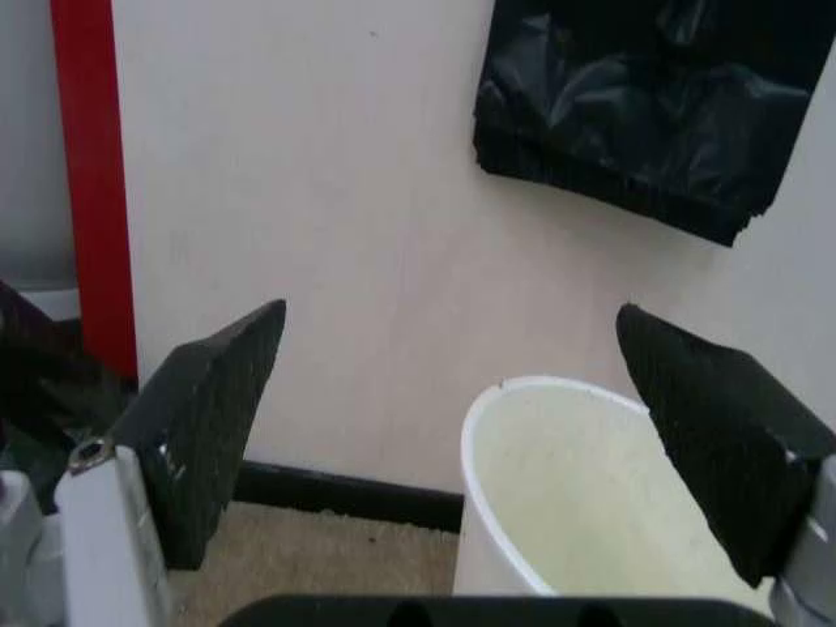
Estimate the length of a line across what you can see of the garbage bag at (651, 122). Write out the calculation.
Physical span ≈ 32.5 cm
Edge pixels: (476, 122), (801, 122)
Apparent span = 801 − 476 = 325 px
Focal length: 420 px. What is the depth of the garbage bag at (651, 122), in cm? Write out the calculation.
Depth = focal length × physical span / apparent span = 420 × 32.5 / 325 = 42.0 cm
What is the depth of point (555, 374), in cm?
58.1
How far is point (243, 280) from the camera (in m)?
0.537
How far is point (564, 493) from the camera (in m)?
0.477
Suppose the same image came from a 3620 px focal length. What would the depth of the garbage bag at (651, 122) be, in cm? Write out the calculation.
Depth = focal length × physical span / apparent span = 3620 × 32.5 / 325 = 362.0 cm
